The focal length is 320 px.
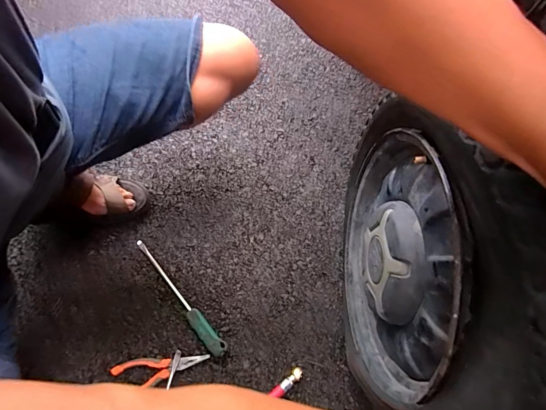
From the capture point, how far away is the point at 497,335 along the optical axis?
0.785 ft

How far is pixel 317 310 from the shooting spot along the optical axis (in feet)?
1.99

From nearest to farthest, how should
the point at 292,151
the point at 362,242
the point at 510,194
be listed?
1. the point at 510,194
2. the point at 362,242
3. the point at 292,151

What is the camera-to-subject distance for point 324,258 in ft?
2.16

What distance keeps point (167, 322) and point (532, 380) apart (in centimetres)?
52.7

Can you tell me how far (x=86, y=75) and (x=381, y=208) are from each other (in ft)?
1.42

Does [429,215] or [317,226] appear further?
[317,226]

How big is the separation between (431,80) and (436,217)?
184mm

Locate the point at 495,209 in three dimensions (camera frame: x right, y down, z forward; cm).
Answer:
(16.1, 0.3, 23.4)

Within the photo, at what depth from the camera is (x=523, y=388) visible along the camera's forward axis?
0.714ft

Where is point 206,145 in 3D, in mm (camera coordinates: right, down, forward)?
(-158, -143, 774)

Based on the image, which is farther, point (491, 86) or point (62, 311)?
point (62, 311)

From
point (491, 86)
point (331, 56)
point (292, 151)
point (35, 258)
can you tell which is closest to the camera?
point (491, 86)

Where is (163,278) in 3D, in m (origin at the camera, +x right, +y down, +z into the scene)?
(-0.208, 0.140, 0.616)

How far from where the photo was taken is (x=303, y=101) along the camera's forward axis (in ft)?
2.83

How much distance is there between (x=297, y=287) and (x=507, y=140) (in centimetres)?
50.0

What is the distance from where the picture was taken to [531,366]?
21.3cm

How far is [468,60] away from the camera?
158 mm

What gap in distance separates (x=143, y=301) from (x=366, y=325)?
1.301 feet

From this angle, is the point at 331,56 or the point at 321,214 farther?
the point at 331,56

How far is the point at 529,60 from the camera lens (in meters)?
0.15

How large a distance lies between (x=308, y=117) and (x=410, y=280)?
22.67 inches

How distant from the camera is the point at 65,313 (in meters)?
0.58
